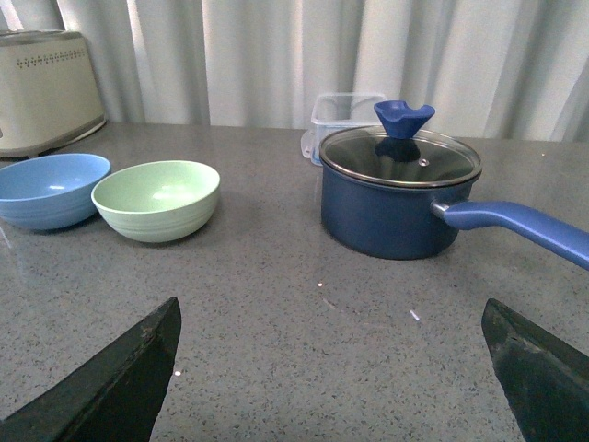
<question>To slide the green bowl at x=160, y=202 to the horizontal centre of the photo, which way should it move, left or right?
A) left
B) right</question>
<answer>B</answer>
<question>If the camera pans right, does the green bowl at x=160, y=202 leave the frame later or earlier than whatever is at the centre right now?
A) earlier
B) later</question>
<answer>A</answer>
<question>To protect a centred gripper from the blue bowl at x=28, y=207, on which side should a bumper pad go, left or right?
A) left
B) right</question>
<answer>A</answer>
